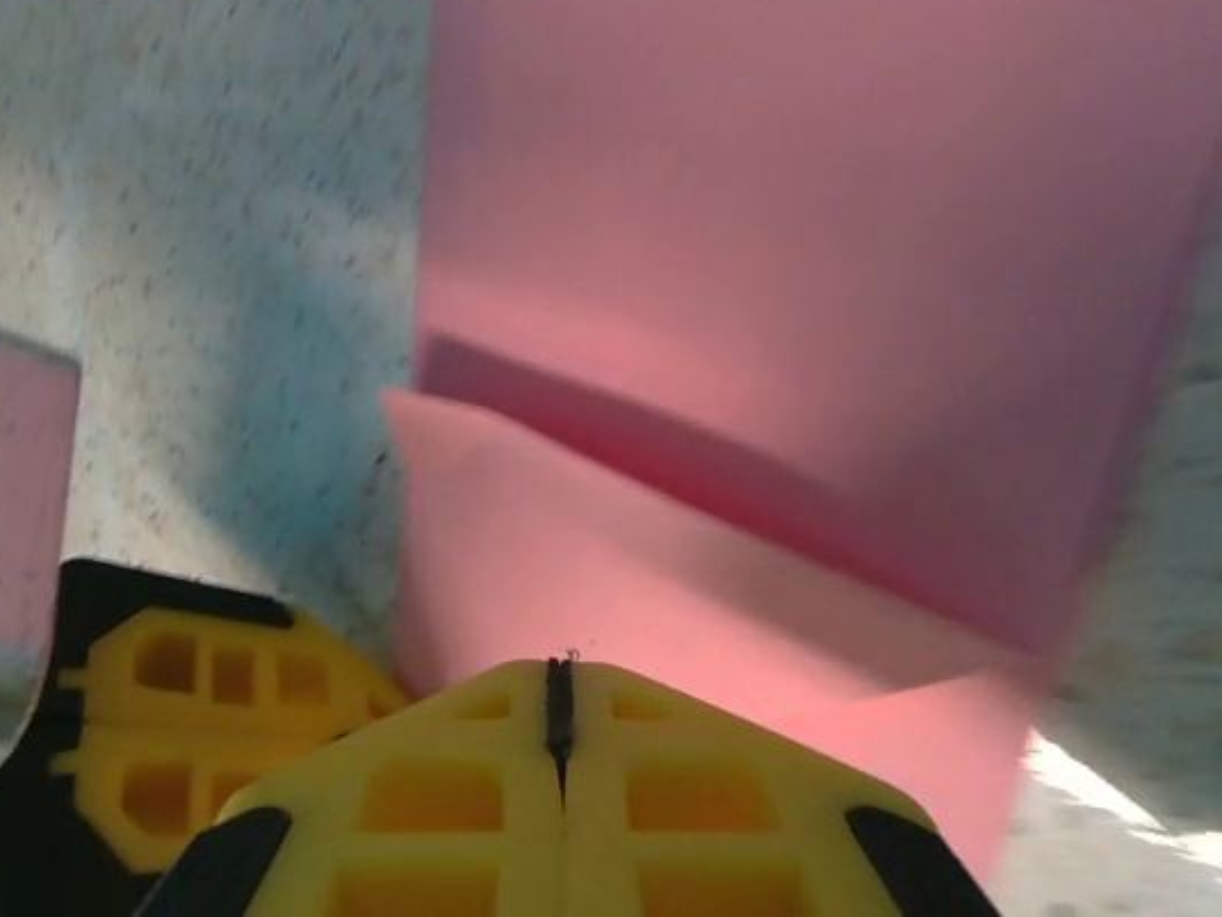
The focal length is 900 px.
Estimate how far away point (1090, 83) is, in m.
0.084
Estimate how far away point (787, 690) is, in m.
0.114
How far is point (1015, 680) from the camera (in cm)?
9.6
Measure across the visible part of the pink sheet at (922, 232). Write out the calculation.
Actual span ≈ 10.1 cm
Endpoints: (426, 205), (1193, 247)
Apparent span = √((1193 - 426)² + (247 - 205)²) = 768 px
